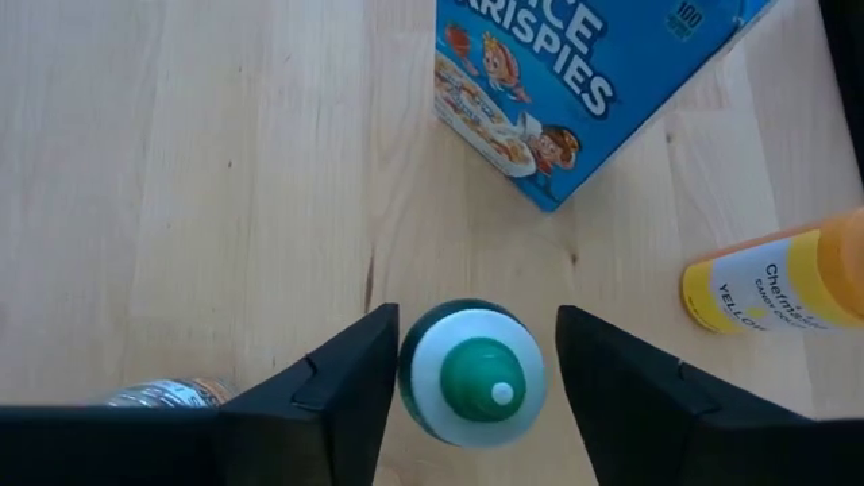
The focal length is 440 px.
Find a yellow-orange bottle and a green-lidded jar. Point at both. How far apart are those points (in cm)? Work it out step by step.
Yellow-orange bottle: pixel (780, 282), depth ~ 13.6 cm
Green-lidded jar: pixel (473, 373), depth ~ 7.9 cm
Difference across the image ~ 10.2 cm
Depth difference = 13.6 - 7.9 = 5.7 cm
Distance = sqrt(difference across the image**2 + depth difference**2) = sqrt(10.2**2 + 5.7**2) = 11.7 cm
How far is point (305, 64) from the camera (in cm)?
20.3
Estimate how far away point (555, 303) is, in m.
0.18
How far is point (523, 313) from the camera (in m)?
0.18
